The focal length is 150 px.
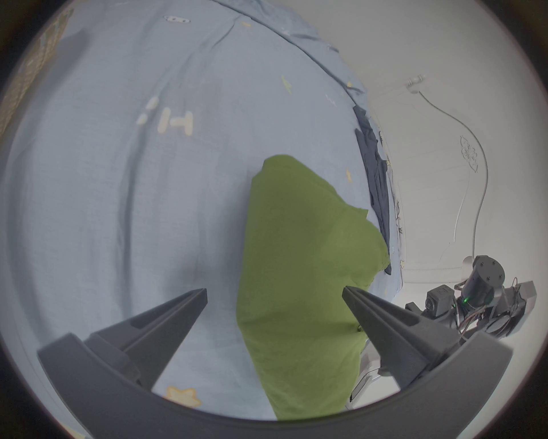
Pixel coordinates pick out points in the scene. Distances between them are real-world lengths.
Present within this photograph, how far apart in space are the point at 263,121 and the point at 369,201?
370 millimetres

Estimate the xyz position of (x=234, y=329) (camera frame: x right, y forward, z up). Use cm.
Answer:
(-3.4, 10.9, -9.7)

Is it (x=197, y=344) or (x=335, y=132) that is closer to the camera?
(x=197, y=344)

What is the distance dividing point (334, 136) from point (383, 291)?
0.511 metres

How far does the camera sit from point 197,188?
10.8 centimetres

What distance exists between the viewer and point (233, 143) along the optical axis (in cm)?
13.3

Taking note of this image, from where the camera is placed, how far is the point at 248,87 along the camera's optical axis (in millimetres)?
154

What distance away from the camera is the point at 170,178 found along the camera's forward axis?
95 mm

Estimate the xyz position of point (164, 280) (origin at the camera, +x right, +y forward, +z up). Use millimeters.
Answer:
(-76, 84, -43)

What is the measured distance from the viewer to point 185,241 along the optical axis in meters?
0.098

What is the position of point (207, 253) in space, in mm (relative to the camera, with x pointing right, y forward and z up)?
(-51, 107, -26)

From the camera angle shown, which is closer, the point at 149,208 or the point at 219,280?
the point at 149,208

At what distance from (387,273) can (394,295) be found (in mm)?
282

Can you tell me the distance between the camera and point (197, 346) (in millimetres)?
86

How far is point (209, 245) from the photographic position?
0.109m

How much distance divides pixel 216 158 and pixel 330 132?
272mm

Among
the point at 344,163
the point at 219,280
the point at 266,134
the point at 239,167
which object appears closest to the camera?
the point at 219,280

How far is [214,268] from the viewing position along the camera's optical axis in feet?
0.356

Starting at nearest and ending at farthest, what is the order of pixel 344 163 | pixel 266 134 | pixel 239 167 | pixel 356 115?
1. pixel 239 167
2. pixel 266 134
3. pixel 344 163
4. pixel 356 115

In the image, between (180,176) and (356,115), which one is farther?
(356,115)

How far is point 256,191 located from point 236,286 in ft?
0.268

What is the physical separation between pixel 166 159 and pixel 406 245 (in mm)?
1044

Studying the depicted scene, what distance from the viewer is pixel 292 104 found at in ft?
0.684
